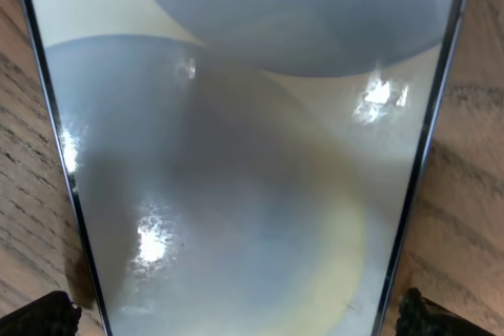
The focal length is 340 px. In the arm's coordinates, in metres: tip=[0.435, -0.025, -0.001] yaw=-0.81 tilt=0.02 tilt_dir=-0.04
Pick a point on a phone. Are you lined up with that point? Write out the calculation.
Phone: pixel (243, 110)
Where the gripper would land: (237, 311)
Gap right in the image ≈ 0.001 m
Gap up in the image ≈ 0.057 m
Image right, in the arm's axes = (cos(yaw), sin(yaw)) = (cos(-0.81), sin(-0.81)) = (0.689, -0.724)
Image up, in the arm's axes = (-sin(yaw), cos(yaw)) = (0.724, 0.689)
Move = gap right × image right + gap up × image up = 0.001 × (0.689, -0.724) + 0.057 × (0.724, 0.689) = (0.042, 0.039) m
New position = tip + move = (0.435, -0.025) + (0.042, 0.039) = (0.477, 0.014) m
Length of the move = √(0.042² + 0.039²) = 0.057 m
Lined up (within 0.02 m)? 0.057 ≥ 0.02, so no
